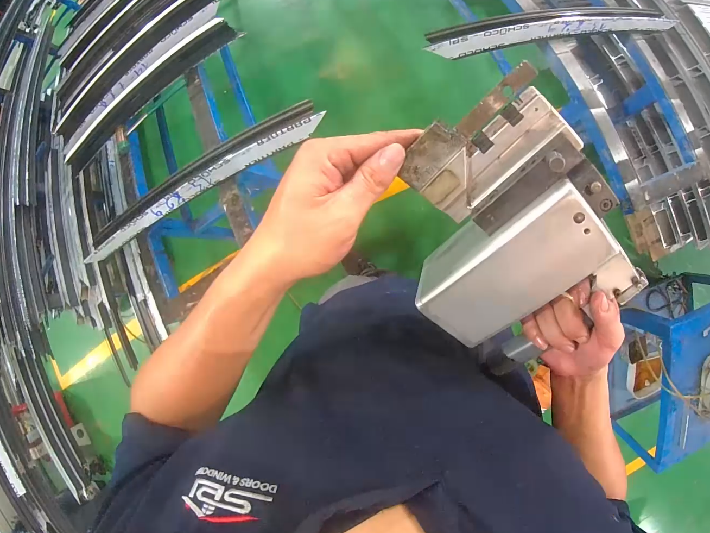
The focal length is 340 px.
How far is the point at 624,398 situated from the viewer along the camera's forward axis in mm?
1050

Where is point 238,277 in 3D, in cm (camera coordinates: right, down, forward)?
(-8.4, 0.7, 22.8)

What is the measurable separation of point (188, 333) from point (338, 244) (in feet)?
0.50

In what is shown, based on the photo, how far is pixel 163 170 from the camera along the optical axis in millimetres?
1283

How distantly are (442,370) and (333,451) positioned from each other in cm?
12.5

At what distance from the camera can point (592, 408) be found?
0.27 metres

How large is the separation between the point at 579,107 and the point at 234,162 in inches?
30.10

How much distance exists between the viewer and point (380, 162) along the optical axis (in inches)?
8.30

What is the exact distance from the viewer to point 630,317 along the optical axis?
36.27 inches

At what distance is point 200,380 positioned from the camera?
0.831 feet

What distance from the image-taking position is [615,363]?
1069mm

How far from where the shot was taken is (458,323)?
25.6cm

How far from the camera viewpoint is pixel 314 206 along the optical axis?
0.670 ft

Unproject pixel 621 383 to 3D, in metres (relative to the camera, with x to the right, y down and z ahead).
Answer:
(1.171, 0.506, 1.057)

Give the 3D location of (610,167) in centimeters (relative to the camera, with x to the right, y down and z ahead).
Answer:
(54.4, -22.9, 54.6)
